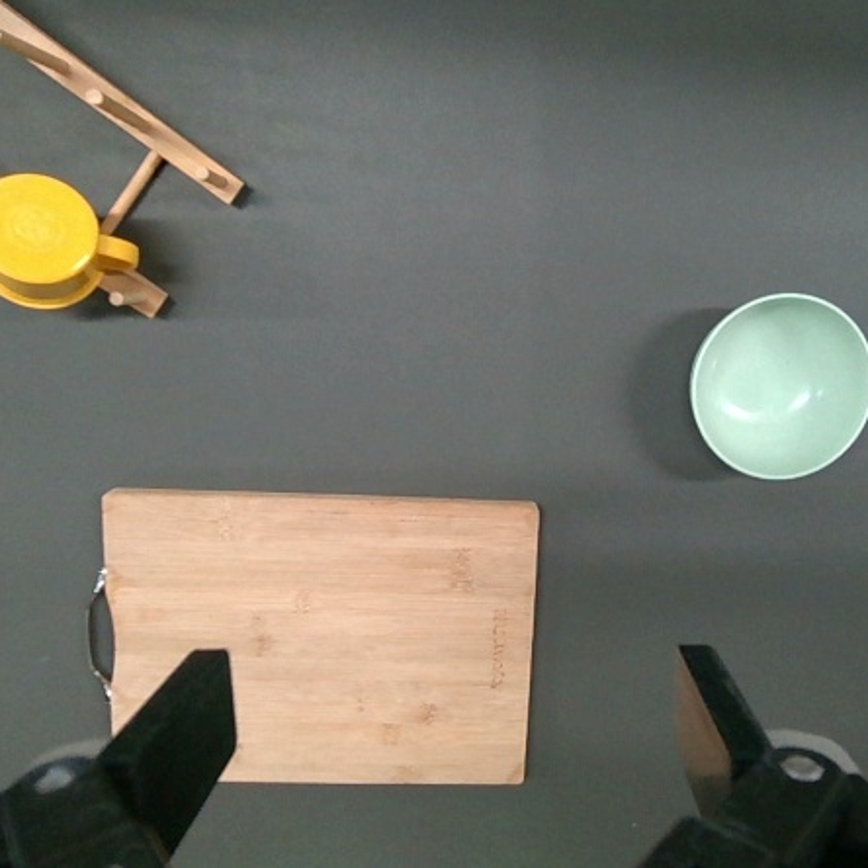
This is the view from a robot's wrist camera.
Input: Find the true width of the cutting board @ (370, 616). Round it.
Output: About 33cm across.
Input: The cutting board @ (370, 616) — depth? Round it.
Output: 59cm or so.
